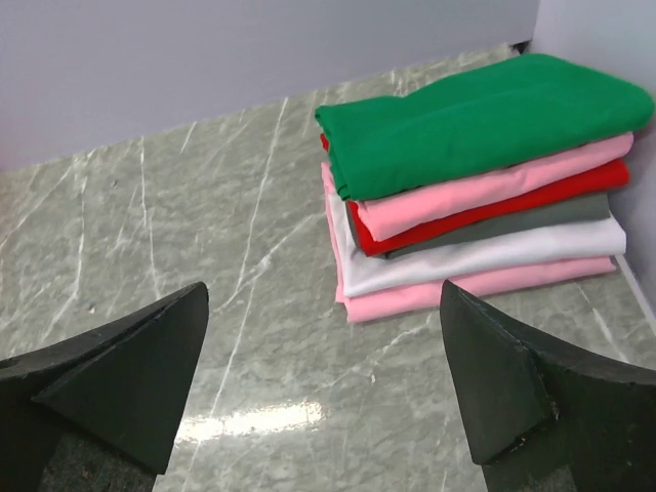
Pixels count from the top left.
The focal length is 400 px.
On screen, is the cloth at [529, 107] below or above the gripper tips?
Above

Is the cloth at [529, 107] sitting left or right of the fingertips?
Right

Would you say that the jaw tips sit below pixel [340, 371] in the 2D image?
No

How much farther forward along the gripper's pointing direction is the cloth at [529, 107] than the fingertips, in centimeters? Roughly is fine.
24 centimeters

